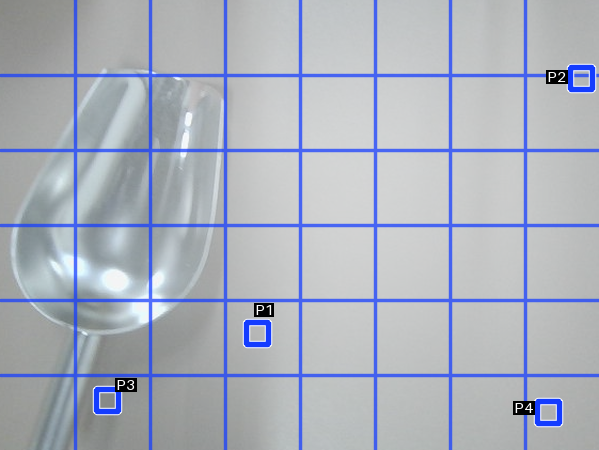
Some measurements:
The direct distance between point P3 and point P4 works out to 24.6 cm.
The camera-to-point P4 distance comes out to 27.0 cm.
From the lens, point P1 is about 27.9 cm away.
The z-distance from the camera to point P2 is 27.2 cm.
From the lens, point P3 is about 28.3 cm away.
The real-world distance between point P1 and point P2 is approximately 22.8 cm.
